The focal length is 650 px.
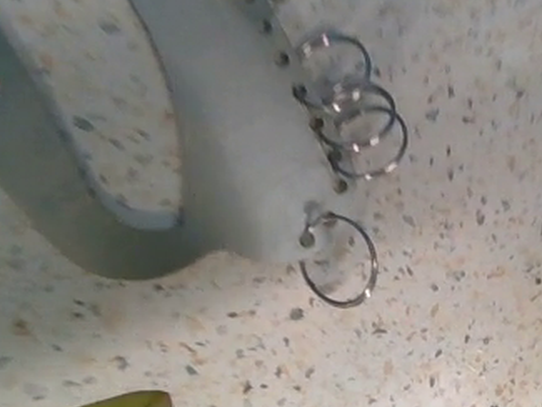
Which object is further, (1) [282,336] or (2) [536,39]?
(2) [536,39]

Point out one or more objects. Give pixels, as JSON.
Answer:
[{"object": "keyring", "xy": [220, 92]}]

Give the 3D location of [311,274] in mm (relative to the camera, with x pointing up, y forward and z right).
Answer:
(-20, 180, 11)

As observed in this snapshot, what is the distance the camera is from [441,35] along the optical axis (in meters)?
0.193

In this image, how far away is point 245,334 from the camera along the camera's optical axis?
0.176 metres

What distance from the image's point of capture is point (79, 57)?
174 mm

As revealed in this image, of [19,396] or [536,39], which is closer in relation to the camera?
[19,396]

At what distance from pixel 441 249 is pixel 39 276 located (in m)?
0.108

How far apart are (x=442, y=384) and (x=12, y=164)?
5.11 inches

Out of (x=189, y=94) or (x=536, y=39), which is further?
(x=536, y=39)

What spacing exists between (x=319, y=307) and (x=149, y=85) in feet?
0.246

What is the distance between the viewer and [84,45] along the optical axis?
174mm

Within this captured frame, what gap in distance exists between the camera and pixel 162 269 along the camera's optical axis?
17.3 centimetres

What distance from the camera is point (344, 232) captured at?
0.600 ft

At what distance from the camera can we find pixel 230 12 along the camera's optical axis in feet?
0.597

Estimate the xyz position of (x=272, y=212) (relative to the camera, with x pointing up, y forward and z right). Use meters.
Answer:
(-0.002, 0.180, 0.001)

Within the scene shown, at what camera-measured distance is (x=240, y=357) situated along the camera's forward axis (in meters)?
0.175

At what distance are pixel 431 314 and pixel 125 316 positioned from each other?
8.4 centimetres
